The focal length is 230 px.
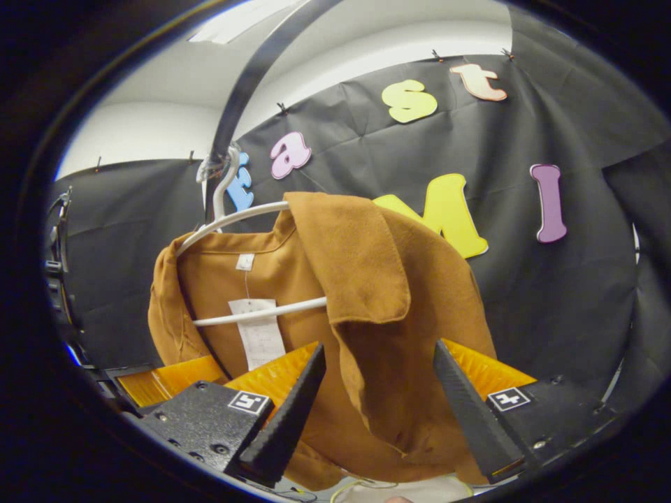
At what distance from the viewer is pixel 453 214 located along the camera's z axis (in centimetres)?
63.8

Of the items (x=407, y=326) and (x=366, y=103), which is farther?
(x=366, y=103)

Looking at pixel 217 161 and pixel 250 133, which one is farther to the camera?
pixel 250 133

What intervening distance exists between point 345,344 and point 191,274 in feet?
0.617

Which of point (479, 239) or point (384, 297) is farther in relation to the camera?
point (479, 239)

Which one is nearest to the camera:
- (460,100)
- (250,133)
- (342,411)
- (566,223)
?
(342,411)

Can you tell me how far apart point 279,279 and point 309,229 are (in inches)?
3.65

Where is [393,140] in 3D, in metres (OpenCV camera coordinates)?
(0.198, -0.474, 0.723)

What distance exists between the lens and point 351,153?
0.795m

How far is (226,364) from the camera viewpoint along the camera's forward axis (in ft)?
0.628

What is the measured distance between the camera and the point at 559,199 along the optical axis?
0.461m

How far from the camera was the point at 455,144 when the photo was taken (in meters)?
0.626

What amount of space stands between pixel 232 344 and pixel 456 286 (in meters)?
0.219

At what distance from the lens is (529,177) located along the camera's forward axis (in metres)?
0.511

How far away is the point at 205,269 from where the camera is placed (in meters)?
0.206

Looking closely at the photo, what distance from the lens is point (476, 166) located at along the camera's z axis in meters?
0.599

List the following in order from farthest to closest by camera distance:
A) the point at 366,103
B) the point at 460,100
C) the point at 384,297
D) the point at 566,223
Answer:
the point at 366,103
the point at 460,100
the point at 566,223
the point at 384,297

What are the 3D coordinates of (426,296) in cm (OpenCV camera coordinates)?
(5.9, 3.4, 13.5)

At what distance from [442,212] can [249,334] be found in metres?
0.669

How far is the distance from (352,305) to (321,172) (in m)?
0.840

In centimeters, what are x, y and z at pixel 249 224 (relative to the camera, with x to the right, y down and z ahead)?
(-41.0, -14.2, 99.3)

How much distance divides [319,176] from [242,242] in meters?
0.712

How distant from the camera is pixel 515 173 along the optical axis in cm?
53.5
